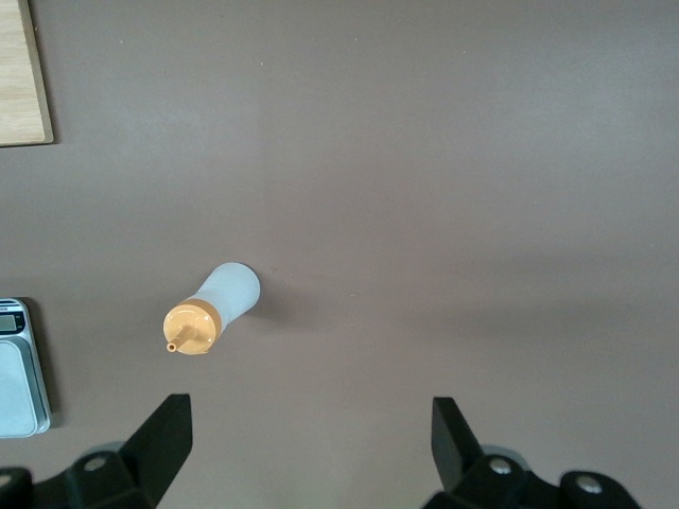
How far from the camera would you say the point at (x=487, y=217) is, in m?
Around 0.529 m.
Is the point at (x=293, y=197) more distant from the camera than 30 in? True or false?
False
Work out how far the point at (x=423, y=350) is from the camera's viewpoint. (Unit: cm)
The camera is 56.8 cm from the point at (x=423, y=350).
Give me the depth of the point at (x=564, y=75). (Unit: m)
0.493 m from the camera.
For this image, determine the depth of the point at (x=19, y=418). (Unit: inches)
Depth: 22.5 in.
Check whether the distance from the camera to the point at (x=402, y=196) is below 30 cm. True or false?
False
